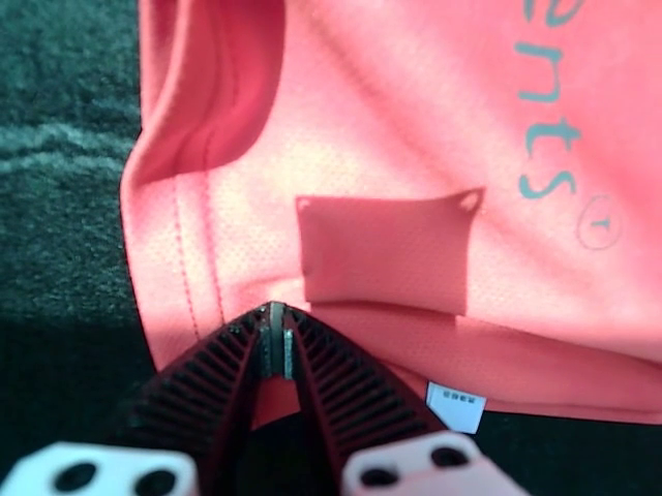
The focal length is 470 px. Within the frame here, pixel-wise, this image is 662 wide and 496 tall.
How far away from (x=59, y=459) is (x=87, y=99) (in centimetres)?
8.0

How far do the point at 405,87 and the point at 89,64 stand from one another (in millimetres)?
74

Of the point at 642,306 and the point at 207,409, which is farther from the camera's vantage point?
the point at 642,306

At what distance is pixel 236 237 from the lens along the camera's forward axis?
118 mm

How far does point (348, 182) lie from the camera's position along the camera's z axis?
11.9 centimetres

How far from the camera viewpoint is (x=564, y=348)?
0.133 m

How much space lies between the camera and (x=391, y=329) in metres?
0.127

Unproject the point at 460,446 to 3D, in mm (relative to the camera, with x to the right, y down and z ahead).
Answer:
(23, 34, 77)

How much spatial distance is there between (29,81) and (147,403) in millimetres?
80

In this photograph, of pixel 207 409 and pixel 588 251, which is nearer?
pixel 207 409

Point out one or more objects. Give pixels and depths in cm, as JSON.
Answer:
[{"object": "small white tag", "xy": [454, 404], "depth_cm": 13.1}]

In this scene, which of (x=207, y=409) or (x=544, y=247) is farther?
(x=544, y=247)

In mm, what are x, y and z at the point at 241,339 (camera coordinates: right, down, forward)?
(-18, 23, 110)

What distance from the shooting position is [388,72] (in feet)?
0.367

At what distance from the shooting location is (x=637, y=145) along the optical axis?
122 millimetres

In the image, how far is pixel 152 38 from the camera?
0.103 m

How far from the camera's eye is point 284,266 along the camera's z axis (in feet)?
0.400

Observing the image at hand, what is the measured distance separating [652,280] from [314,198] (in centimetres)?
9.3
